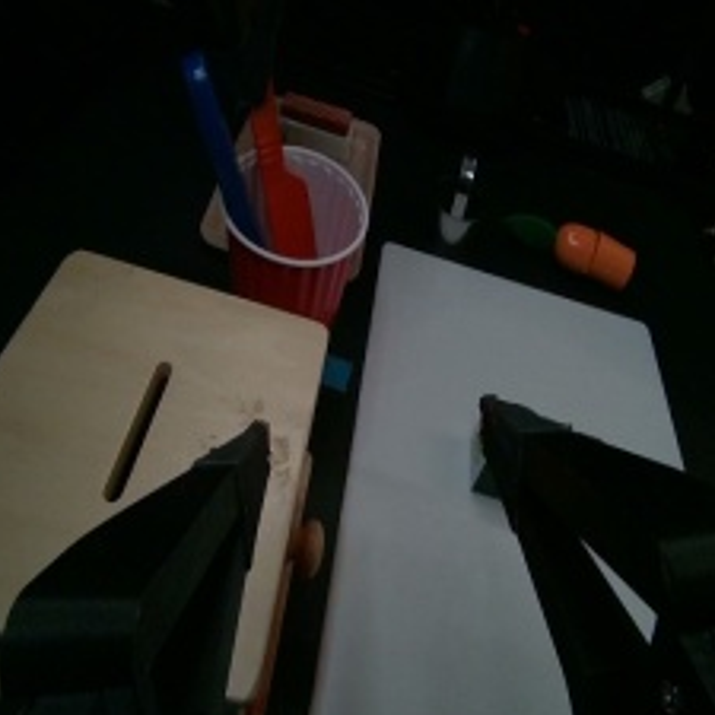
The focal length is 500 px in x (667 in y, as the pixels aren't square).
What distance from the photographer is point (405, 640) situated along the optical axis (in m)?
0.297

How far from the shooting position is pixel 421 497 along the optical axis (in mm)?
346

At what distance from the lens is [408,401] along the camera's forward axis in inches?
15.19

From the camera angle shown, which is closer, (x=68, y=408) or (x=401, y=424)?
(x=68, y=408)

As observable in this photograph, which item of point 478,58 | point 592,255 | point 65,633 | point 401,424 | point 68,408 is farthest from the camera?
point 478,58

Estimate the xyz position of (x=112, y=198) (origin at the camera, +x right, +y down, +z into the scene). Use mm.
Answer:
(-219, -107, 448)

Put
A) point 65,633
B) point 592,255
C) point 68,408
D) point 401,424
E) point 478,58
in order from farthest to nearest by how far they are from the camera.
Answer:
point 478,58 > point 592,255 > point 401,424 > point 68,408 > point 65,633

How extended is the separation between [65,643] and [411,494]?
0.291 m

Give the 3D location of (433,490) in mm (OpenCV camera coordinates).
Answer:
(54, 70, 350)

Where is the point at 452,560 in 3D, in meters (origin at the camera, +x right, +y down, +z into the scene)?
(0.063, 0.100, 0.326)

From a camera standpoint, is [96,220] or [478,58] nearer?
[96,220]

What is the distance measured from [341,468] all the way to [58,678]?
0.285m

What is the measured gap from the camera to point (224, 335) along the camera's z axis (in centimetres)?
25.7

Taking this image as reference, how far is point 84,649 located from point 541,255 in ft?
1.643

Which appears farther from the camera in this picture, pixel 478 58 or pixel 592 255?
pixel 478 58

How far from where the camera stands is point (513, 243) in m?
0.505

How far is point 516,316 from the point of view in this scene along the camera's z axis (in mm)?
451

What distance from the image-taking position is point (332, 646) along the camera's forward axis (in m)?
0.290

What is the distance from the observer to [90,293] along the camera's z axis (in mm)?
257

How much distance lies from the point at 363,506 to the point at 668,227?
46.6 cm

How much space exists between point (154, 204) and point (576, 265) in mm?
405

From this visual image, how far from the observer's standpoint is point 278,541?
209 millimetres

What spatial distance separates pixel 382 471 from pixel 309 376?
0.394 feet
